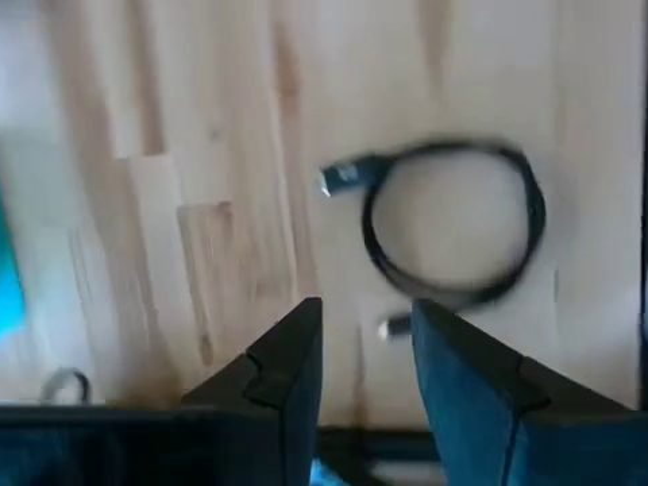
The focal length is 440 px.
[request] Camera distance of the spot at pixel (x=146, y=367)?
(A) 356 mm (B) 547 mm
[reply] A
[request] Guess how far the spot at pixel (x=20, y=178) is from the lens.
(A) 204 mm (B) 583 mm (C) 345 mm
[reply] C
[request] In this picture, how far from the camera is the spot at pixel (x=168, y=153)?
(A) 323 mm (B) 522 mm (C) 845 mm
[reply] A
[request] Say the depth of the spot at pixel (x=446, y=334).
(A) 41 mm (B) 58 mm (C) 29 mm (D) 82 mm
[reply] D
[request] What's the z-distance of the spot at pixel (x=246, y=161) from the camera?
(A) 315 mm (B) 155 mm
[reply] A
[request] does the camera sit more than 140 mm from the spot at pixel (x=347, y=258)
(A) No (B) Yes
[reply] B
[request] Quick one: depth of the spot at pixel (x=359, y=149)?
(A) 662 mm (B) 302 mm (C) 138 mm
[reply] B
